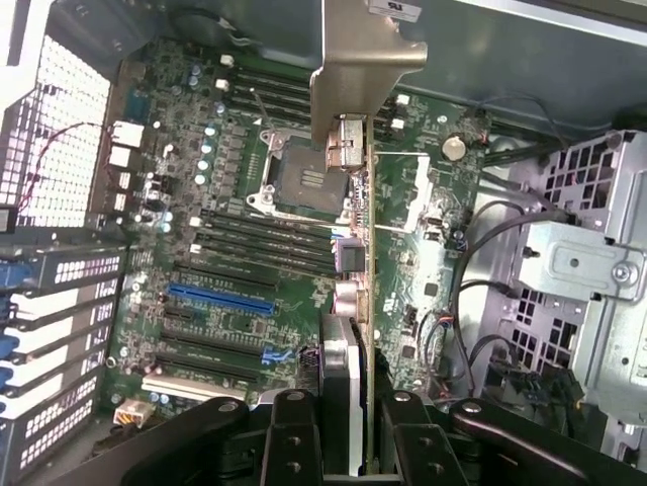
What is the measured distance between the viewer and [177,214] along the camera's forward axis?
339 millimetres

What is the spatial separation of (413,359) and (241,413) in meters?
0.277

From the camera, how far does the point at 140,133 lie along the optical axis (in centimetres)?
30.6

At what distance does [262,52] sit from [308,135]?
78 mm

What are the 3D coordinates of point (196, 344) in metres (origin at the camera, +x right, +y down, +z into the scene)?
(-0.108, 0.083, 0.340)

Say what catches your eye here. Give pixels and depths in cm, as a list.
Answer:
- motherboard (234, 273): 34.0 cm

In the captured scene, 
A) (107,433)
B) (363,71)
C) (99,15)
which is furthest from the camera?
(107,433)

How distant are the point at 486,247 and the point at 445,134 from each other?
0.108 metres

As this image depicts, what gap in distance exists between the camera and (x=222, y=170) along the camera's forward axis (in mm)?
338

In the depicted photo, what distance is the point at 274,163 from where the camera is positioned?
1.107ft

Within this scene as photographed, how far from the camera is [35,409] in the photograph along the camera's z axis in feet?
0.836

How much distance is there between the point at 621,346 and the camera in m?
0.276

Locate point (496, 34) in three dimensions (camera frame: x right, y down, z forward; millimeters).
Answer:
(101, -123, 227)

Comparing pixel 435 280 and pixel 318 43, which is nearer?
pixel 318 43

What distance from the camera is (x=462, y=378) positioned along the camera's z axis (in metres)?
0.345

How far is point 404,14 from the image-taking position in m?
0.233

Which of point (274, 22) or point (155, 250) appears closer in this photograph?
point (274, 22)

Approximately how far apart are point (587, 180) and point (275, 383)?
300 mm
